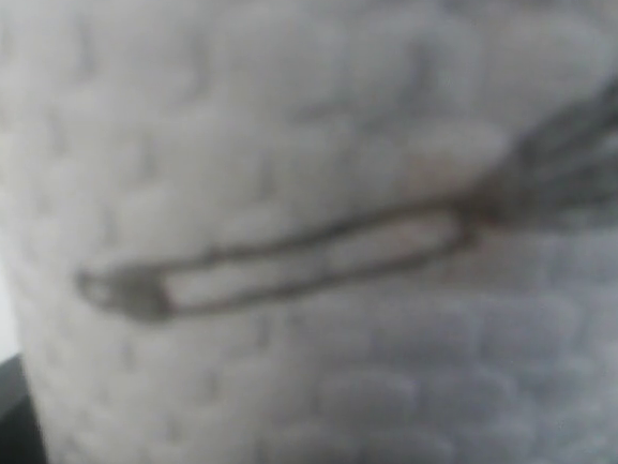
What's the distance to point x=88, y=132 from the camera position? 2 inches
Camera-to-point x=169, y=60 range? 2 inches
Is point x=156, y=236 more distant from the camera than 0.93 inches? yes
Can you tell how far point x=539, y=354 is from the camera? 2 inches
